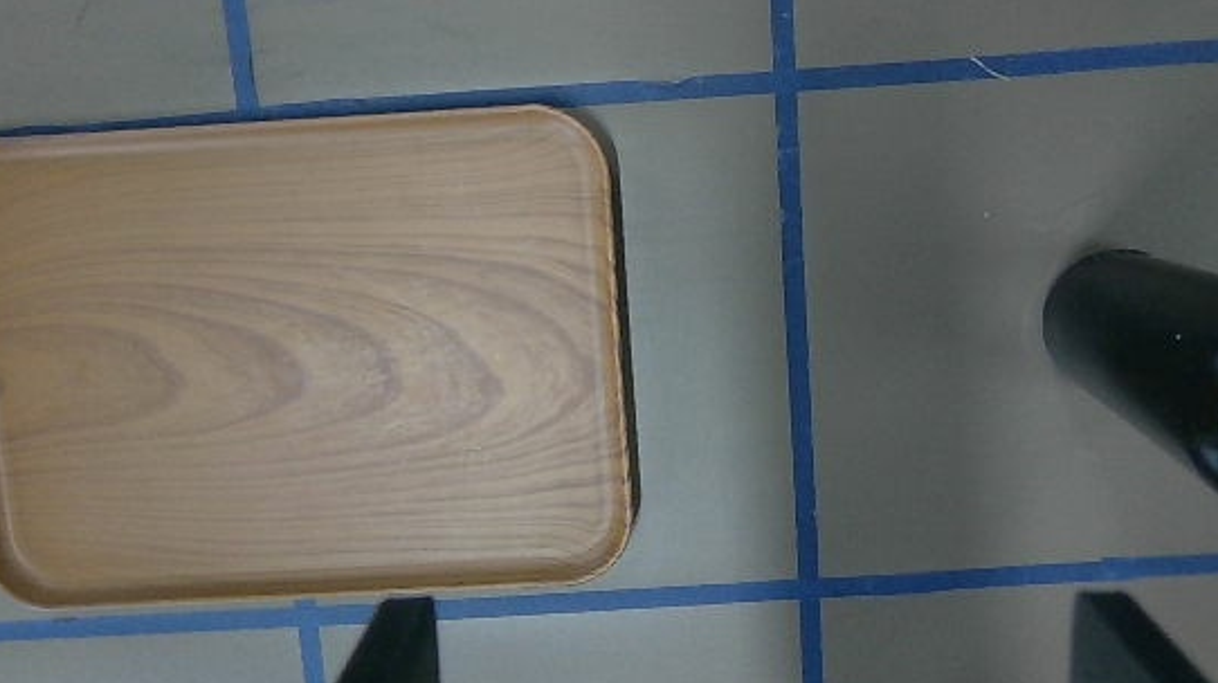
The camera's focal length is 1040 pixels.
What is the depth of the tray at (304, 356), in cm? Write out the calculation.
Physical size ~ 22.5 cm
Edge pixels: (272, 122), (298, 593)
Size in the image = sqrt((298 - 272)**2 + (593 - 122)**2) = 472 px
Depth = focal length * physical size / size in the image = 1040 * 22.5 / 472 = 49.6 cm
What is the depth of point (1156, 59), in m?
0.465
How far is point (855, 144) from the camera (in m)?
0.472
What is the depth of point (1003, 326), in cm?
48.2
